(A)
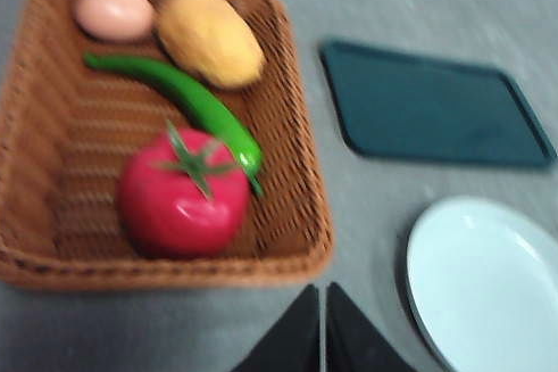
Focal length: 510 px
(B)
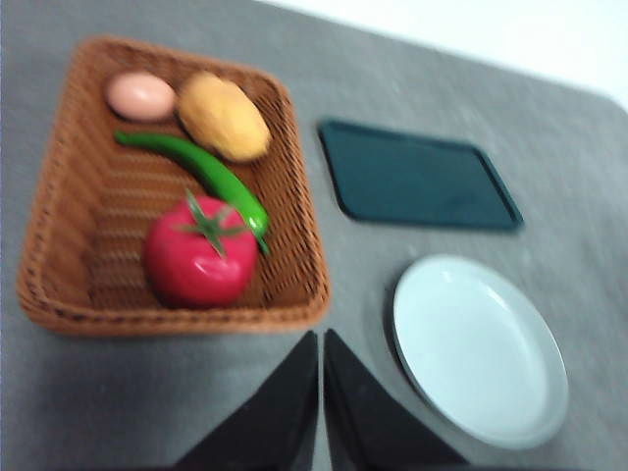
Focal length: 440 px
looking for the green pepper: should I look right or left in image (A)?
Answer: left
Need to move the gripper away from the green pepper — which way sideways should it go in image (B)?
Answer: right
